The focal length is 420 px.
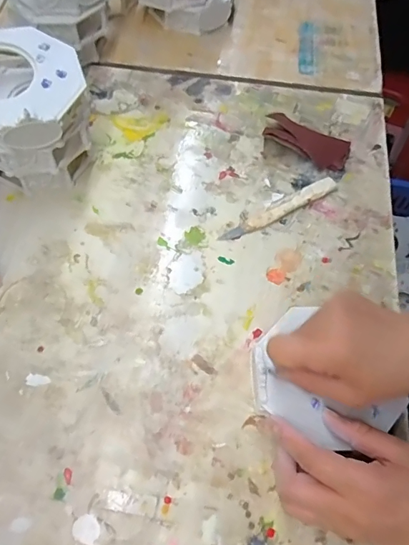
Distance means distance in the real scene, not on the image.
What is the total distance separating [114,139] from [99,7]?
155 millimetres

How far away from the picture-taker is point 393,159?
45.85 inches

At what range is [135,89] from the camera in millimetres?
543

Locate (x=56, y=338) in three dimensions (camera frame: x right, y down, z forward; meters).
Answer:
(-0.137, 0.061, 0.382)

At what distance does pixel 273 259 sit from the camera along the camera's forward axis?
0.43 m

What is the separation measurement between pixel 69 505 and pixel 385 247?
37.8 cm

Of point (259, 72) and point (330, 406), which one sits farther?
point (259, 72)

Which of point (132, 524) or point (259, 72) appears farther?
point (259, 72)

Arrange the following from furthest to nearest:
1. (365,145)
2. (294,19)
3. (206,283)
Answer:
(294,19) → (365,145) → (206,283)

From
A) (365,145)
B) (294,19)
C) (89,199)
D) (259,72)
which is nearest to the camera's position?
(89,199)

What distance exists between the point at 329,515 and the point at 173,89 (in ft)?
1.61

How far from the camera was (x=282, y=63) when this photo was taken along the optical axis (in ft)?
1.90

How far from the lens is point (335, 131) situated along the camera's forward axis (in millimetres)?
526

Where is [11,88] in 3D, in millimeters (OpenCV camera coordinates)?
(-199, -189, 433)

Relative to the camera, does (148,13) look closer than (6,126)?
No

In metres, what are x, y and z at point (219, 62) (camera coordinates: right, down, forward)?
(0.020, -0.279, 0.571)

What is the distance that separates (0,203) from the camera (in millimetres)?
447

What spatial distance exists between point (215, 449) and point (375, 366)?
145 mm

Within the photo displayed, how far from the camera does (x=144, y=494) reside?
32.4cm

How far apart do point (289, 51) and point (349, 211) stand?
0.887ft

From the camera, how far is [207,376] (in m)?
0.37

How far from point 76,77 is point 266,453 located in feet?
1.23

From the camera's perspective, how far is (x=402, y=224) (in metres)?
1.08
